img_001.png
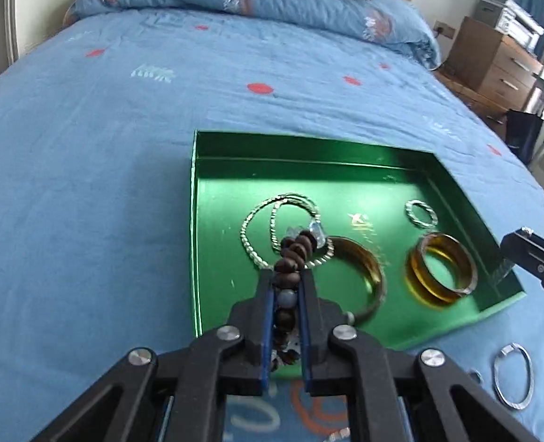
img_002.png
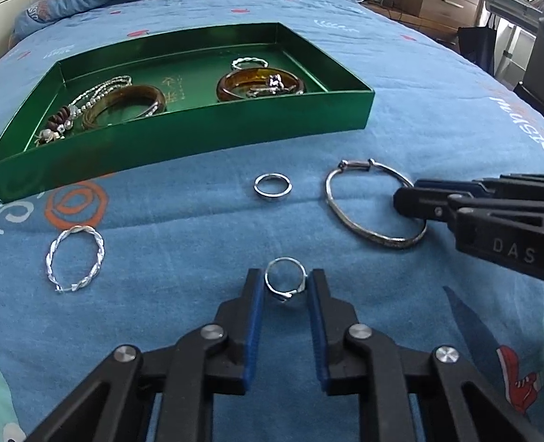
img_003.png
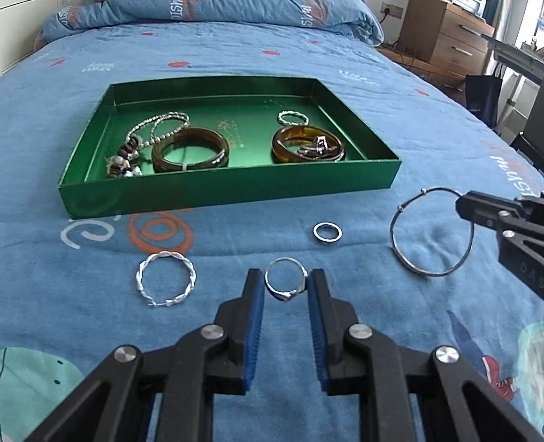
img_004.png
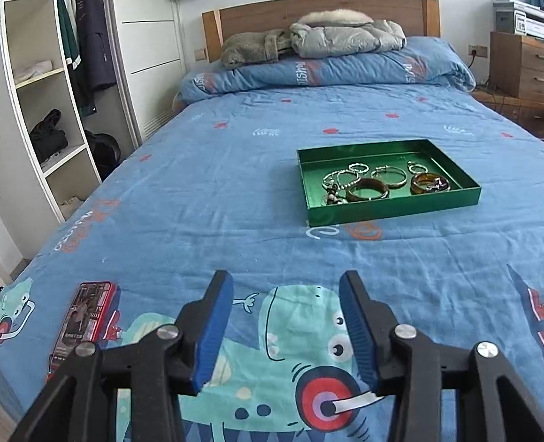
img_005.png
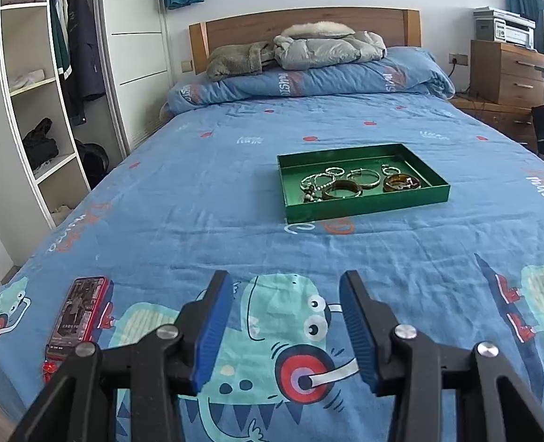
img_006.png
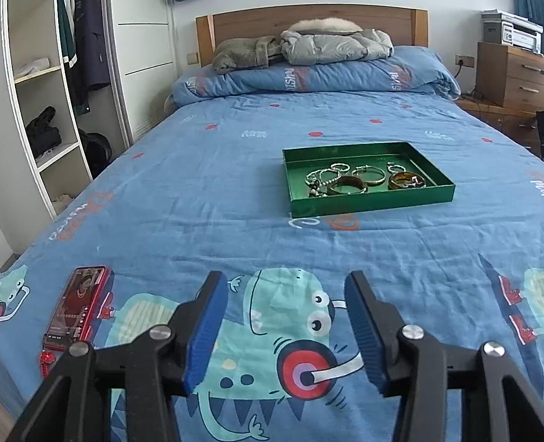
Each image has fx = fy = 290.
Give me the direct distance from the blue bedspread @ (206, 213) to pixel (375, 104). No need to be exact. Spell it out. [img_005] Ninety-four centimetres
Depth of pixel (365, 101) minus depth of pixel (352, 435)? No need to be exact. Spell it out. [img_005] Ninety-six centimetres
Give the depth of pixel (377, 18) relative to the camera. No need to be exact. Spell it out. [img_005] One hundred forty-three centimetres
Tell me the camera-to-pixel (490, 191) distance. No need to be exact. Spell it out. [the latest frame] Forty-six centimetres
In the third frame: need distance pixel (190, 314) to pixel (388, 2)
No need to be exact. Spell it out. Two hundred six centimetres
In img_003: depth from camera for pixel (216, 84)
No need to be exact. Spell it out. Thirty-six centimetres
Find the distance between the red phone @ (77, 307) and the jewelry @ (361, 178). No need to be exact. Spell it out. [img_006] Fifty-five centimetres
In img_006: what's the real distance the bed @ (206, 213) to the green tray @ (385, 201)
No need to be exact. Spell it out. Thirty centimetres
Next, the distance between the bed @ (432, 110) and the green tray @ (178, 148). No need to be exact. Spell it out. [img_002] Twenty-five centimetres
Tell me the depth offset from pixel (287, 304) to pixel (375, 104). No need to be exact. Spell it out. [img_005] Seventy-seven centimetres
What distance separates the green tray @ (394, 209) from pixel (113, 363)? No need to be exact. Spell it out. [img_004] Forty-one centimetres
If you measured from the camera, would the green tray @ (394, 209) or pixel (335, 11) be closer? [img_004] The green tray @ (394, 209)
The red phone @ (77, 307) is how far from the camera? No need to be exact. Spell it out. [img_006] Thirty-five centimetres
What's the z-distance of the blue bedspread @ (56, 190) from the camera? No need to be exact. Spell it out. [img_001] Twenty-two centimetres
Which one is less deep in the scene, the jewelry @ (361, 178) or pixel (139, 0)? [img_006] The jewelry @ (361, 178)
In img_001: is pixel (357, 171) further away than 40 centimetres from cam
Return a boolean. False
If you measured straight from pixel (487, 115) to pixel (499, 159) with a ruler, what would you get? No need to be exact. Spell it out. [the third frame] One hundred thirty-five centimetres
